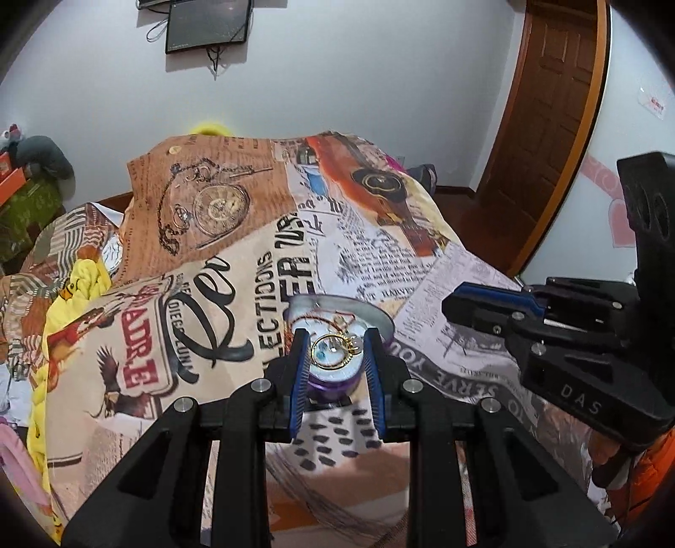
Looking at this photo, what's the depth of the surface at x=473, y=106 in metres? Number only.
1.459

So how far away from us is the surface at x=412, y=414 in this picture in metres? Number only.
0.068

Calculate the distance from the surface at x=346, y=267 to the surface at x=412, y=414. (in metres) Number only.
0.264

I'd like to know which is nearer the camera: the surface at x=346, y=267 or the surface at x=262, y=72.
surface at x=346, y=267

